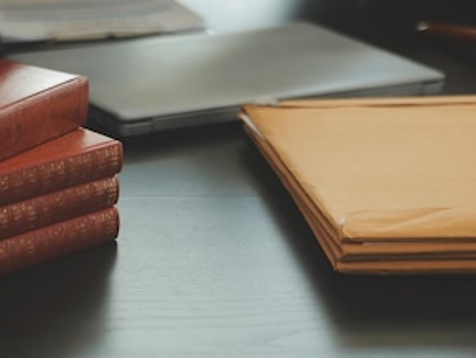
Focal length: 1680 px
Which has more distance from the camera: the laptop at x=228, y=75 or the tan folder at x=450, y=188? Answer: The laptop is farther.
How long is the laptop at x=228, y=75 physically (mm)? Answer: I make the laptop at x=228, y=75 about 319 mm.
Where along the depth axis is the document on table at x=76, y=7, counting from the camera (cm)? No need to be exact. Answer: Roughly 148 cm from the viewpoint.
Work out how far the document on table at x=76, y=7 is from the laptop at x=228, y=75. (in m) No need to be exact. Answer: approx 0.28 m
